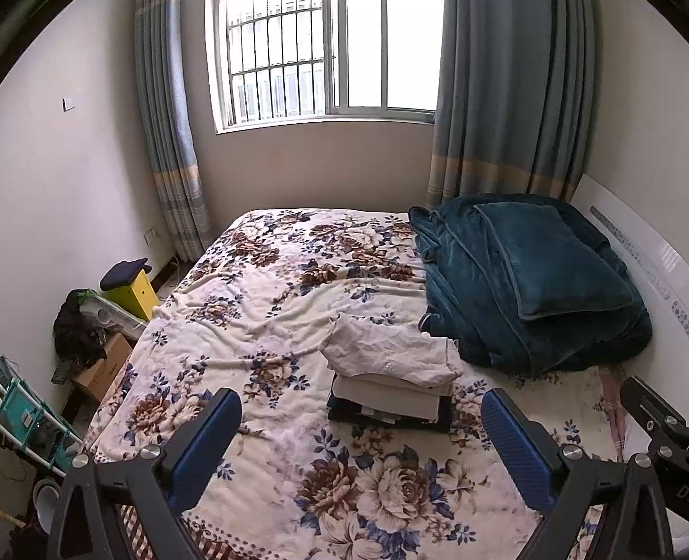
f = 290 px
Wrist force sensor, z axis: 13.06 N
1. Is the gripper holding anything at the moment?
No, it isn't holding anything.
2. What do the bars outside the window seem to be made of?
They seem to be made of metal.
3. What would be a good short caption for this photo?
Robot gripper facing a bed in a bedroom
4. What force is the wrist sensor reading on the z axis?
13.06 N
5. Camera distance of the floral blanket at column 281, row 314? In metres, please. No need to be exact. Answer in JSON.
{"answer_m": 1.0}
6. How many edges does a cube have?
A cube has twelve edges.
